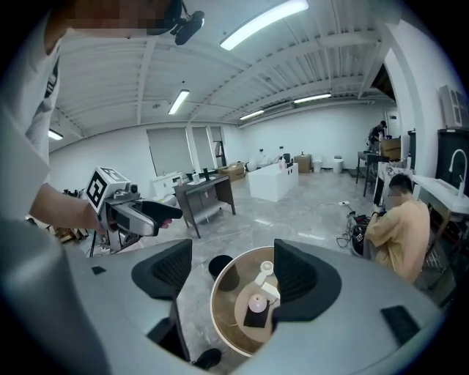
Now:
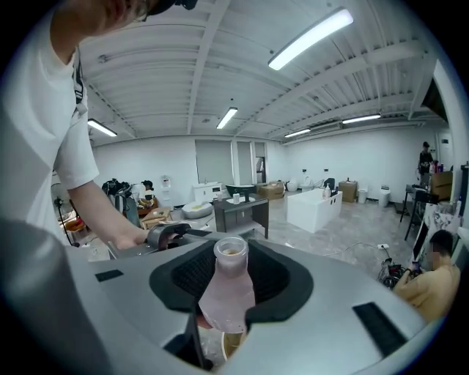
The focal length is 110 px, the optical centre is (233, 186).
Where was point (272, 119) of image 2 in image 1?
[226, 101]
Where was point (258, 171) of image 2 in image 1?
[217, 155]
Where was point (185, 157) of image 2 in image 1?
[138, 150]
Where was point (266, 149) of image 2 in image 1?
[222, 133]
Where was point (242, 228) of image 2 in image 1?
[209, 209]
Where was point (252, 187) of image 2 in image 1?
[213, 172]
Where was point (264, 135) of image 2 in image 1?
[219, 118]
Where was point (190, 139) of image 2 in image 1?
[142, 129]
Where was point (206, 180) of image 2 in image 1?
[164, 172]
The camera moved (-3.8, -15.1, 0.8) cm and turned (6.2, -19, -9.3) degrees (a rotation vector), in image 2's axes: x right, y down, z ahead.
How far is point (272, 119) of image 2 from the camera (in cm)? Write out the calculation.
Same point in image 1: (226, 101)
Lens distortion: too large to triangulate
Depth ≈ 339.6 cm
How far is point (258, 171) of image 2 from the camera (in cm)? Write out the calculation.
Same point in image 1: (217, 155)
Lens distortion: small
Corrected for the turn = (217, 155) rotated by (-6.2, 19, 9.3) degrees = (258, 168)
Shift in y = 168 - 171 = -3 px, too small to triangulate
Depth ≈ 564.8 cm
